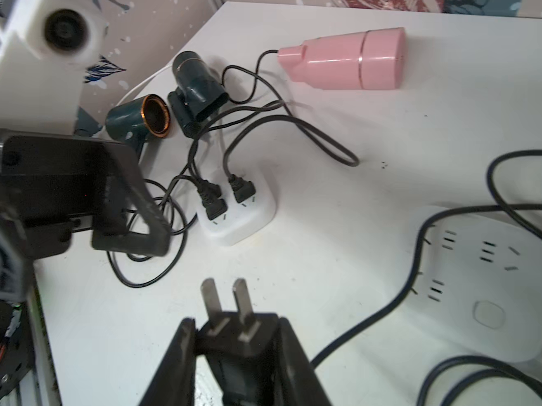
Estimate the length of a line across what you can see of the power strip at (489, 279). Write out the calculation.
Actual size ~ 9.7 cm
Opposite edges: (464, 347), (510, 225)
Size in the image = sqrt((510 - 464)**2 + (347 - 225)**2) = 130 px
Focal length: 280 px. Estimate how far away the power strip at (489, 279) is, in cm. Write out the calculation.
Depth = focal length * actual size / size in the image = 280 * 9.7 / 130 = 20.9 cm
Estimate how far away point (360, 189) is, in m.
0.318
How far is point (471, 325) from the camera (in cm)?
20.6
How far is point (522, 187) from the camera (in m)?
0.250
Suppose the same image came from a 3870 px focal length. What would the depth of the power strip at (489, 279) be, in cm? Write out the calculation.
Depth = focal length * actual size / size in the image = 3870 * 9.7 / 130 = 288.8 cm
